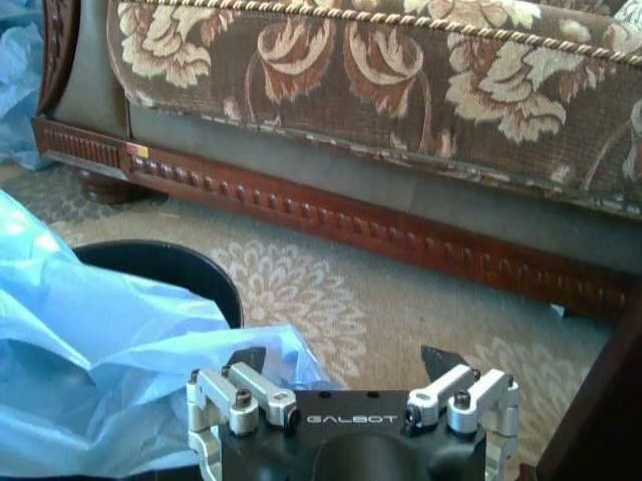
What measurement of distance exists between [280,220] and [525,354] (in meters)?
0.58

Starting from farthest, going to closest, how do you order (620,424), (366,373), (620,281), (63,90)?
(63,90) → (620,281) → (366,373) → (620,424)

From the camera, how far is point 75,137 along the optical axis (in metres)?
0.80

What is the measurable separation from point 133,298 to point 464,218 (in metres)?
0.64

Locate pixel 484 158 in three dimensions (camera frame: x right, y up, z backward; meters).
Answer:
(0.266, 0.110, -0.543)

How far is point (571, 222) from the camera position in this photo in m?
0.64

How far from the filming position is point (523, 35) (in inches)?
19.88

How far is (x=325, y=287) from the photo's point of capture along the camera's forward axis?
768 mm

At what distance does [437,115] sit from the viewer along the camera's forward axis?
542 mm

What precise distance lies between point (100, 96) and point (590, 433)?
982mm

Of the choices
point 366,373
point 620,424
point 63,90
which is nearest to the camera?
point 620,424

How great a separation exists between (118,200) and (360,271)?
2.231 ft

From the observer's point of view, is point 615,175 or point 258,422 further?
point 615,175

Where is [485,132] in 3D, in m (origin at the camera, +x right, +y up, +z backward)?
(0.263, 0.140, -0.534)

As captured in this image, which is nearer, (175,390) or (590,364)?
(175,390)

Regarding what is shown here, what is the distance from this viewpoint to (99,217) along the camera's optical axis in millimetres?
842

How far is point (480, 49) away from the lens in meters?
0.51

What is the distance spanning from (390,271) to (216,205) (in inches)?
17.71

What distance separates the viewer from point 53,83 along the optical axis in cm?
76.1

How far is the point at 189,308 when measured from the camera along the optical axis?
0.689 feet

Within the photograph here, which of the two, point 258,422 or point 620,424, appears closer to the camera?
point 258,422

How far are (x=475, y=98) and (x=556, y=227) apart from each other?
292 millimetres

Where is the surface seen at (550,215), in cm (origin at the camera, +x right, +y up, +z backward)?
(44.5, 4.6, -64.1)
